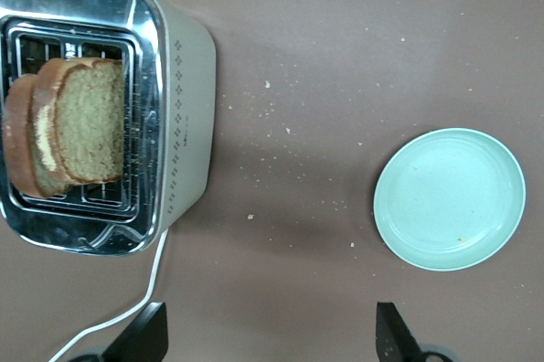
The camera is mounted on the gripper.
which way in the cam pic up or down so the jaws face the bread slice at (78, 103)
A) down B) up
Answer: B)
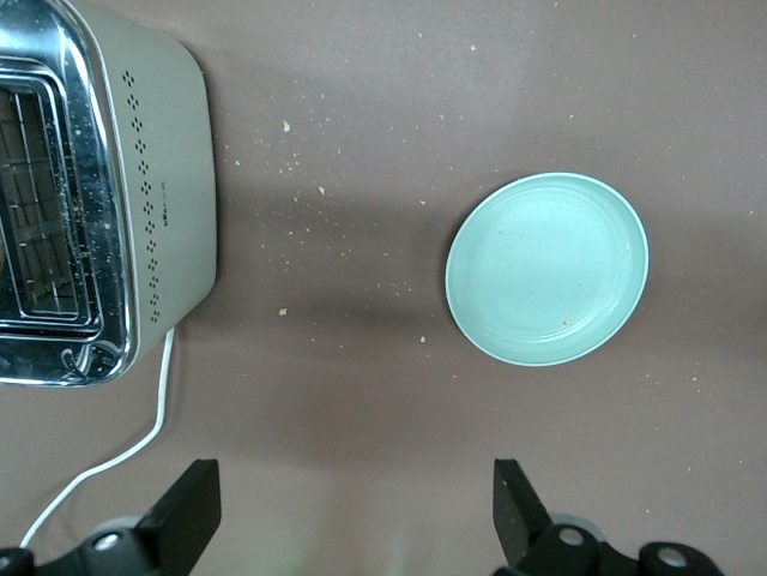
which way in the cam pic up or down so the jaws face the crumb-dotted blue plate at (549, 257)
A) up B) down
Answer: A)
